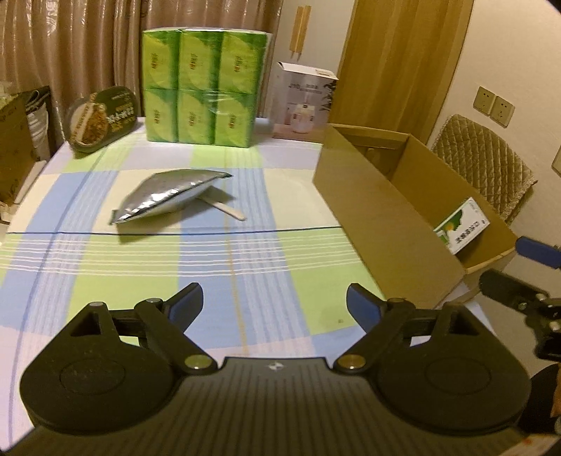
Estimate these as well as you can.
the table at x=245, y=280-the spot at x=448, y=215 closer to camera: The table at x=245, y=280
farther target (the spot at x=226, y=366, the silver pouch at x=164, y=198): The silver pouch at x=164, y=198
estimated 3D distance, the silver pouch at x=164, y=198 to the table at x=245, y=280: 6.2 inches
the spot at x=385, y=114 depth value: 31.7 inches
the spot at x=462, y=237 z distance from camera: 13.6 inches
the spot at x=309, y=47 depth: 32.8 inches
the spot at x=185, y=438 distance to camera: 1.4 inches
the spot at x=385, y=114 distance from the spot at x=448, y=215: 21.0 inches
